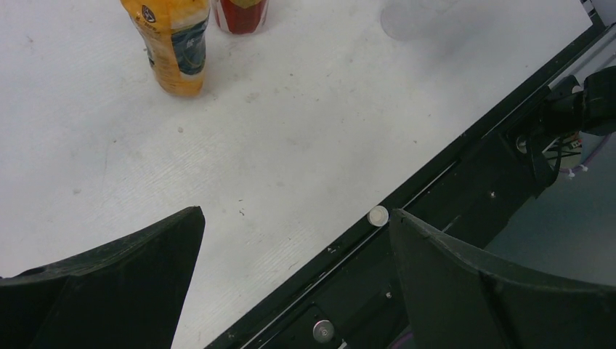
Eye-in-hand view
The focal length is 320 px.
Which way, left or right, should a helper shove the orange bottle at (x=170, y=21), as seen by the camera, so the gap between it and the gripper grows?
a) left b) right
a
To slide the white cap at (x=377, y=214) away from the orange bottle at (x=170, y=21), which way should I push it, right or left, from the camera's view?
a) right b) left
a
